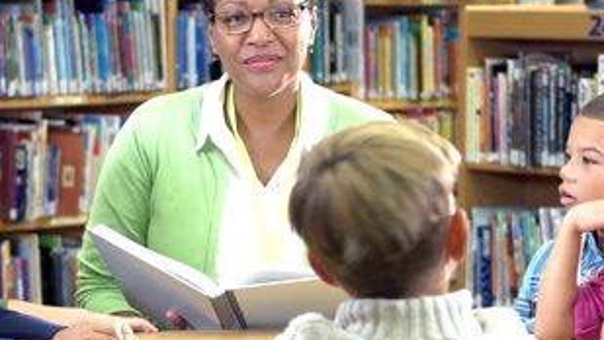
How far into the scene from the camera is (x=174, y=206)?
3.38 meters

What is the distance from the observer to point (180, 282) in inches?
108

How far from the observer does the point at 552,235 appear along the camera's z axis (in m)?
5.04

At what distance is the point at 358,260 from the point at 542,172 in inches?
130

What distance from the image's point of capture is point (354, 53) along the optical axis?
6.44m

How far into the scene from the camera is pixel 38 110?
225 inches

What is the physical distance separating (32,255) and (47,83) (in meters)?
0.52

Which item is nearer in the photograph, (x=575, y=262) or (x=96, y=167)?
(x=575, y=262)

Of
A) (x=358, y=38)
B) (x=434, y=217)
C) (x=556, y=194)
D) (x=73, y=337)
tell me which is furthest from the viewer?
(x=358, y=38)

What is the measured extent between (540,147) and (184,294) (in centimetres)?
240

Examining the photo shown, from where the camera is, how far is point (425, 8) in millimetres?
7126

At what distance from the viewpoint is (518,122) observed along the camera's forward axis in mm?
5061

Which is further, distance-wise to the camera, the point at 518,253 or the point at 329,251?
the point at 518,253

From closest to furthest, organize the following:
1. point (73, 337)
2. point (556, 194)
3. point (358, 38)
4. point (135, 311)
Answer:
1. point (73, 337)
2. point (135, 311)
3. point (556, 194)
4. point (358, 38)

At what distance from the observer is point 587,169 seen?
3.20 metres

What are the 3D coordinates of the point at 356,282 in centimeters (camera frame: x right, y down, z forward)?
(5, 11, 185)

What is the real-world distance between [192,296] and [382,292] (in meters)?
0.97

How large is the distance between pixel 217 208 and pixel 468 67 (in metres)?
1.99

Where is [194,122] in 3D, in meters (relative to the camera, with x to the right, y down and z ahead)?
(-0.20, -0.09, 3.41)

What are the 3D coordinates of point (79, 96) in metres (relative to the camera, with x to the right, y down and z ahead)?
(-0.67, -0.22, 5.66)

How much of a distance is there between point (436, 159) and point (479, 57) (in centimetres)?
345

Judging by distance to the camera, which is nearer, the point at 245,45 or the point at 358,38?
the point at 245,45

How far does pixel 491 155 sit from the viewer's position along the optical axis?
5.18 m
